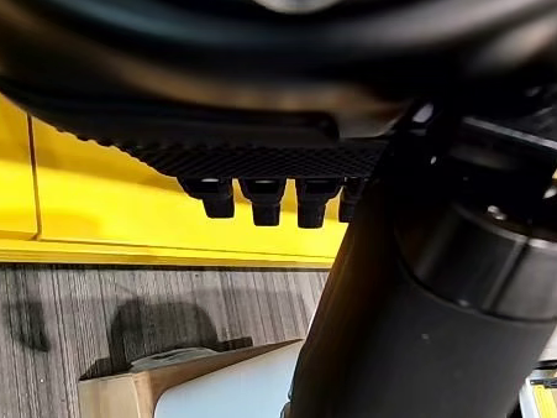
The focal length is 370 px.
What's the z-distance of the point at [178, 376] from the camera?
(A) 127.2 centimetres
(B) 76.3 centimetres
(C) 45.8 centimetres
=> (C)
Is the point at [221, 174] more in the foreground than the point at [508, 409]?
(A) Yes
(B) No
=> (B)
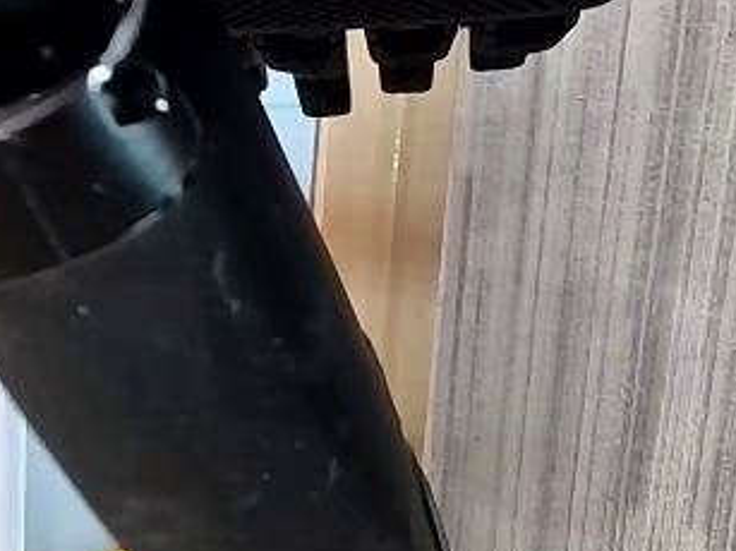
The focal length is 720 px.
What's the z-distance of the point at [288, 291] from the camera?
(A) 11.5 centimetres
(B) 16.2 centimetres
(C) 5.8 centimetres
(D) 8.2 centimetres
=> (C)
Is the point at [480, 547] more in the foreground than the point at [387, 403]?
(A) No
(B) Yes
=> (A)
